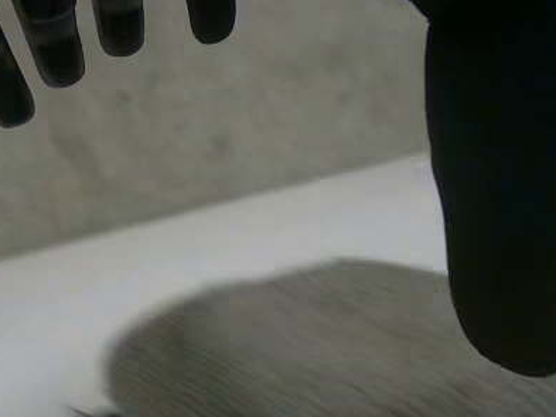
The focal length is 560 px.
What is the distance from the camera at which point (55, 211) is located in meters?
0.615

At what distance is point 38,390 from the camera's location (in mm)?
326

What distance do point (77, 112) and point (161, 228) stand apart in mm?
161

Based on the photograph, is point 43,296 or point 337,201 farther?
point 337,201

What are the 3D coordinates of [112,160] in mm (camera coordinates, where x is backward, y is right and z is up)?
(-641, -194, 56)

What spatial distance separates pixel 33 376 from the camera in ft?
1.129

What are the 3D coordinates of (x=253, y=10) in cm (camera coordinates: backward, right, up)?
(-71.0, -3.1, 24.5)

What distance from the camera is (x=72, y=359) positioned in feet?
1.182

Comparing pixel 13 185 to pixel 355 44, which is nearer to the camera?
pixel 13 185

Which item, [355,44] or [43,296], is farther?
[355,44]

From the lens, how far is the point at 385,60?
2.737 feet

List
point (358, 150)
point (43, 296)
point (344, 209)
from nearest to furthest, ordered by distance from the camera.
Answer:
point (43, 296)
point (344, 209)
point (358, 150)

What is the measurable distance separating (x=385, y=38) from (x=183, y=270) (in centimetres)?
50.1

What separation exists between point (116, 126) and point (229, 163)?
156 millimetres

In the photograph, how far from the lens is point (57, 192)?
0.613 meters

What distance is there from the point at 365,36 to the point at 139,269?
1.592 ft

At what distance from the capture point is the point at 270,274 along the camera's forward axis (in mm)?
473

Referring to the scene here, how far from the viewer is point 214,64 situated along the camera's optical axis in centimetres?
69.3

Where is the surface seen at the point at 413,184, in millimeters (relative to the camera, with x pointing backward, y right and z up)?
(-707, 166, 28)

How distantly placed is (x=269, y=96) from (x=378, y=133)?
19.8 cm

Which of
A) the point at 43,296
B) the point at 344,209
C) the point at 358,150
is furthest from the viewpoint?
the point at 358,150

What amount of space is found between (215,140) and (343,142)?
0.204 metres

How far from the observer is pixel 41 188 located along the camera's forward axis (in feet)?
1.980
